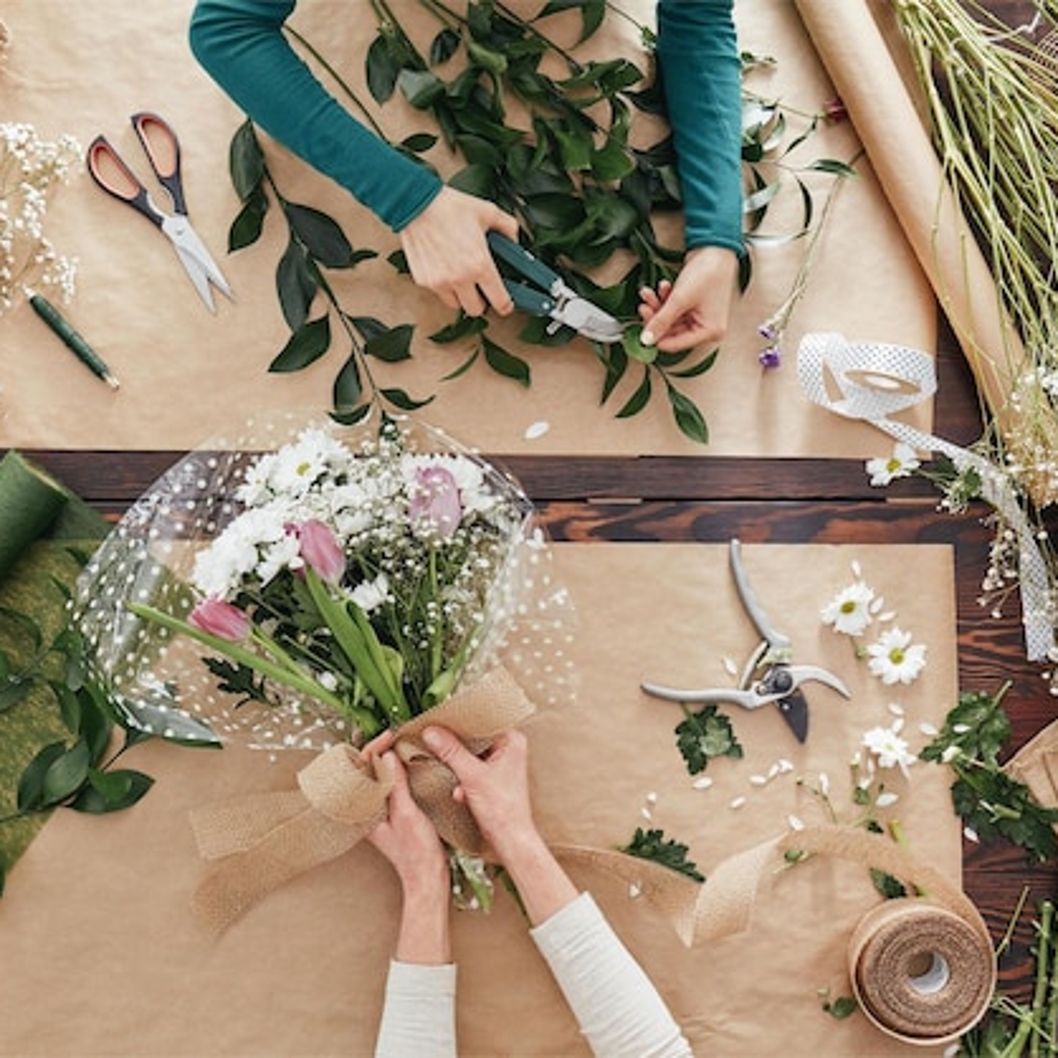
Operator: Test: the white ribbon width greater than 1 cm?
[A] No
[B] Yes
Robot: B
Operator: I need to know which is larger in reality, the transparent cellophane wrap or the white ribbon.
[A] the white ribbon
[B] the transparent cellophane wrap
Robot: B
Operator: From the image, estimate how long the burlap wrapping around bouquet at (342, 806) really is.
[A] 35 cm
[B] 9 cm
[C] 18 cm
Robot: A
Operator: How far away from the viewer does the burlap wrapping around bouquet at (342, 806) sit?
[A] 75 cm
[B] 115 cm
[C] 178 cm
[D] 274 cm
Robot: C
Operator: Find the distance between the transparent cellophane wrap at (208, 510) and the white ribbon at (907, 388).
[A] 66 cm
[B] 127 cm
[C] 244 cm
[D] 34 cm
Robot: A
